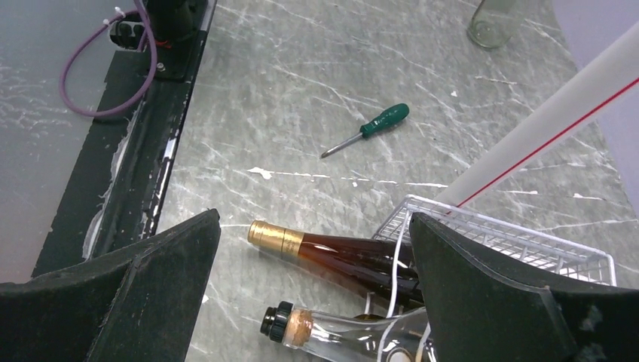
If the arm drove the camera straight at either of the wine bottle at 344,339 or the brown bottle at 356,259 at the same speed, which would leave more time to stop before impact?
the brown bottle
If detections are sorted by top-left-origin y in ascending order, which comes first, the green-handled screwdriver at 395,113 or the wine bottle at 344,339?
the green-handled screwdriver
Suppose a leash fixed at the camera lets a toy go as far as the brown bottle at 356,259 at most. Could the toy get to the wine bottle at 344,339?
yes
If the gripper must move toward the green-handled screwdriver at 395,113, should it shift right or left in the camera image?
right
